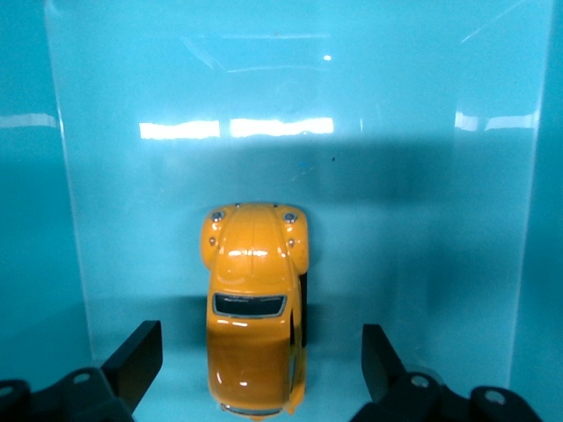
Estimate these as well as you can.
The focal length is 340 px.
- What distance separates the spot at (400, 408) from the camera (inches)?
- Looks like 3.6 in.
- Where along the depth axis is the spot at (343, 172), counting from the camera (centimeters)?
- The spot at (343, 172) sits about 16.0 cm away.
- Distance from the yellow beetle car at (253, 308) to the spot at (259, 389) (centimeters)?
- 3.3 cm or so.
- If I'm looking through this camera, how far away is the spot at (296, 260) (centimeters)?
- Approximately 14.5 cm.
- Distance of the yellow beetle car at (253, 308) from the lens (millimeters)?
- Roughly 138 mm.
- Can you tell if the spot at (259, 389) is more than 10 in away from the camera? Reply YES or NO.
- NO
